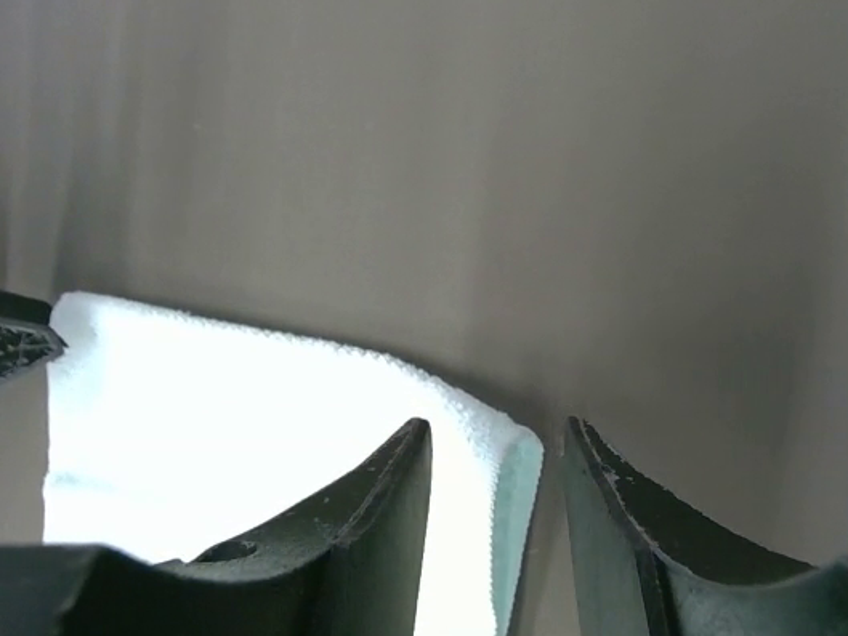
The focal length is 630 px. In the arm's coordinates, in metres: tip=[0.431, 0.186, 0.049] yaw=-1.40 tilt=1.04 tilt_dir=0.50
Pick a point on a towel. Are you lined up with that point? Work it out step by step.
Towel: pixel (194, 426)
Where the gripper would land if lowered vertically: (552, 428)
Error right in the image ≈ -0.156 m
Error up in the image ≈ -0.005 m
Image right, in the arm's axes = (cos(yaw), sin(yaw)) = (cos(-1.40), sin(-1.40)) = (0.170, -0.985)
Image up, in the arm's axes = (-sin(yaw), cos(yaw)) = (0.985, 0.170)
Move = error right × image right + error up × image up = -0.156 × (0.170, -0.985) + (-0.005) × (0.985, 0.170) = (-0.031, 0.153) m
Target = tip + move = (0.431, 0.186) + (-0.031, 0.153) = (0.400, 0.339) m
Distance to move = √((-0.031)² + 0.153²) = 0.156 m
Lined up (within 0.02 m)? 0.156 ≥ 0.02, so no
